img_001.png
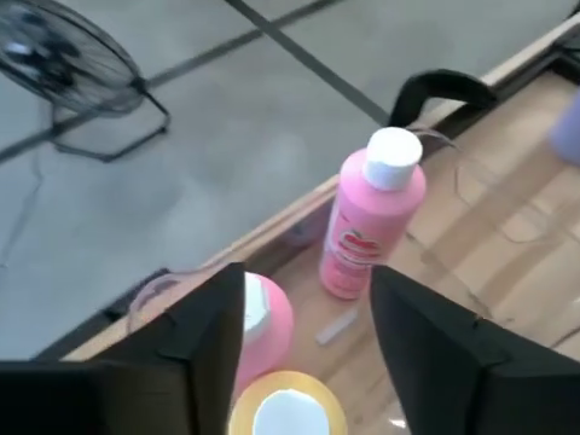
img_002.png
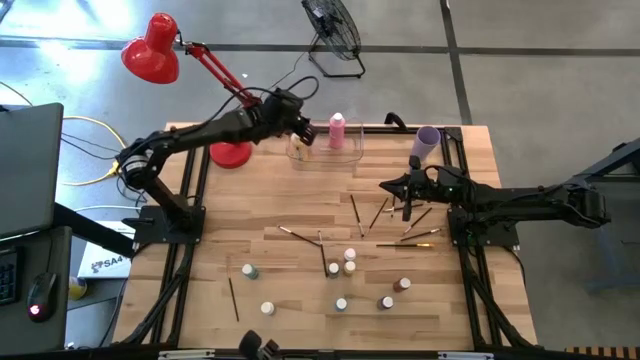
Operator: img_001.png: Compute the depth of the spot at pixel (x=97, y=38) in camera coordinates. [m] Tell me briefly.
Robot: About 1.09 metres from the camera.
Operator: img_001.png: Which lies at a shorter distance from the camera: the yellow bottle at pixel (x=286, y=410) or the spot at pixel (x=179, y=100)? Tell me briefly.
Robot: Should be the yellow bottle at pixel (x=286, y=410).
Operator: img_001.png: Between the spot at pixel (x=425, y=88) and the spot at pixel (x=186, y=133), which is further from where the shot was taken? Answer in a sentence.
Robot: The spot at pixel (x=186, y=133) lies farther out.
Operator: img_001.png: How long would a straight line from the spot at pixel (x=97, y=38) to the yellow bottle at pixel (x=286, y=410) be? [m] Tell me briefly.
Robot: Somewhere around 1.24 metres.
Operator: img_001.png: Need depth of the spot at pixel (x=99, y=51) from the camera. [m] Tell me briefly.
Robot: Estimated at 1.16 metres.
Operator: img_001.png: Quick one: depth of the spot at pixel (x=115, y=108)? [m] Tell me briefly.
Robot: Roughly 1.36 metres.
